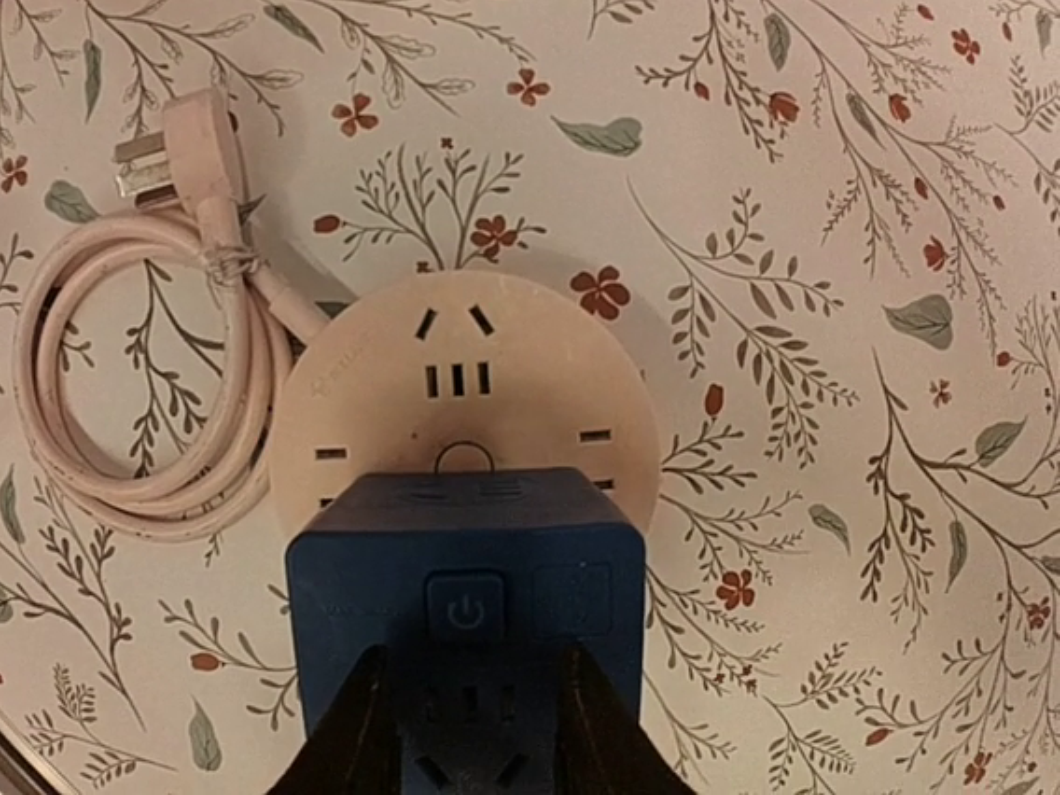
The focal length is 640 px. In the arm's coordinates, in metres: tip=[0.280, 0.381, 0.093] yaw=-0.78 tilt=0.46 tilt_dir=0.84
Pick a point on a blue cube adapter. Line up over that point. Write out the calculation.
Blue cube adapter: at (465, 542)
Going straight down, the gripper lands at: (473, 668)
Gap right in the image ≈ -0.001 m
Gap up in the image ≈ 0.022 m
Image right, in the arm's axes = (cos(yaw), sin(yaw)) = (cos(-0.78), sin(-0.78)) = (0.711, -0.703)
Image up, in the arm's axes = (-sin(yaw), cos(yaw)) = (0.703, 0.711)
Move = gap right · image right + gap up · image up = -0.001 · (0.711, -0.703) + 0.022 · (0.703, 0.711) = (0.015, 0.016) m
Goal = tip + move = (0.280, 0.381) + (0.015, 0.016) = (0.295, 0.397) m
Length of the move = √(0.015² + 0.016²) = 0.022 m
Lined up before the move (within 0.02 m)? 0.022 ≥ 0.02, so no
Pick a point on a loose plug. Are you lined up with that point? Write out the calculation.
Loose plug: at (174, 172)
Going straight down, the gripper lands at: (473, 668)
Gap right in the image ≈ -0.078 m
Gap up in the image ≈ 0.102 m
Image right, in the arm's axes = (cos(yaw), sin(yaw)) = (cos(-0.78), sin(-0.78)) = (0.711, -0.703)
Image up, in the arm's axes = (-sin(yaw), cos(yaw)) = (0.703, 0.711)
Move = gap right · image right + gap up · image up = -0.078 · (0.711, -0.703) + 0.102 · (0.703, 0.711) = (0.016, 0.127) m
Goal = tip + move = (0.280, 0.381) + (0.016, 0.127) = (0.296, 0.508) m
Length of the move = √(0.016² + 0.127²) = 0.128 m
Lined up (within 0.02 m)? 0.128 ≥ 0.02, so no
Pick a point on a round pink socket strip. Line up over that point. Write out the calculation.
Round pink socket strip: at (445, 366)
Going straight down, the gripper lands at: (473, 668)
Gap right in the image ≈ -0.006 m
Gap up in the image ≈ 0.049 m
Image right, in the arm's axes = (cos(yaw), sin(yaw)) = (cos(-0.78), sin(-0.78)) = (0.711, -0.703)
Image up, in the arm's axes = (-sin(yaw), cos(yaw)) = (0.703, 0.711)
Move = gap right · image right + gap up · image up = -0.006 · (0.711, -0.703) + 0.049 · (0.703, 0.711) = (0.030, 0.039) m
Goal = tip + move = (0.280, 0.381) + (0.030, 0.039) = (0.310, 0.420) m
Length of the move = √(0.030² + 0.039²) = 0.049 m
Lined up before the move (within 0.02 m)? 0.049 ≥ 0.02, so no
